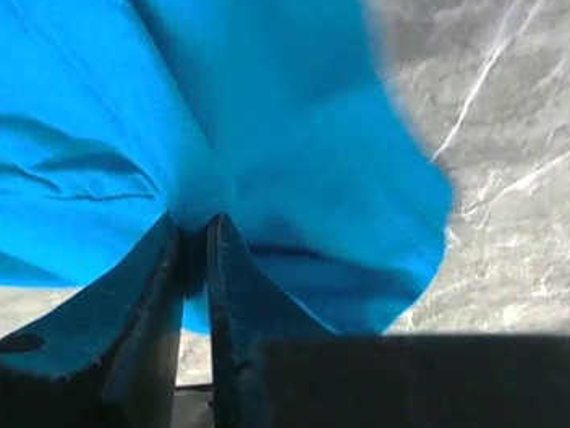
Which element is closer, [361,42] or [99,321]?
[99,321]

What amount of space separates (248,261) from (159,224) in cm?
3.1

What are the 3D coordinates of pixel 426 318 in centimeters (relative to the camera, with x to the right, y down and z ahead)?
(5.3, 3.9, 25.5)

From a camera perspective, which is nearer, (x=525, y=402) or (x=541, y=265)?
(x=525, y=402)

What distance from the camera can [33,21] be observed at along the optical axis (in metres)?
0.142

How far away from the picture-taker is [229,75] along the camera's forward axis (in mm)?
152

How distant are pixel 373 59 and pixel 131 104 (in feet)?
0.202

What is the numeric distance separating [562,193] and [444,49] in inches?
2.78

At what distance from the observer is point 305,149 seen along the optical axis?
6.79 inches

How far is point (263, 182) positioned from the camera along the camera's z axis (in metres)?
0.177

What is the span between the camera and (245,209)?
183mm

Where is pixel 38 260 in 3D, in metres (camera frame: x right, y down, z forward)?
(-0.081, 0.015, 0.205)

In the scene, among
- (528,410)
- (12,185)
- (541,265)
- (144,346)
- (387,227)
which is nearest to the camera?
(528,410)

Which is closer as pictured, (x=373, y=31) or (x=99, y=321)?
(x=99, y=321)

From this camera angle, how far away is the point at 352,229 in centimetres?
19.7

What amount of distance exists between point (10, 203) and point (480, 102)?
0.137 metres

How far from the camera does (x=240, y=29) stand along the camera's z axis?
0.475 feet

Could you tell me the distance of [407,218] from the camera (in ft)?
0.652

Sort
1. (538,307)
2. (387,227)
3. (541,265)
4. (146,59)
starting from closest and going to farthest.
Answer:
1. (146,59)
2. (387,227)
3. (541,265)
4. (538,307)

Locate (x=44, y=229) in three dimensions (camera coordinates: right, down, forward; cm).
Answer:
(-7.5, 0.5, 19.3)

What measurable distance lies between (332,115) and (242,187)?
3.2 cm

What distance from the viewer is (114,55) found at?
0.147 metres

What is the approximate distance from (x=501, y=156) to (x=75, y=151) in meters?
0.120
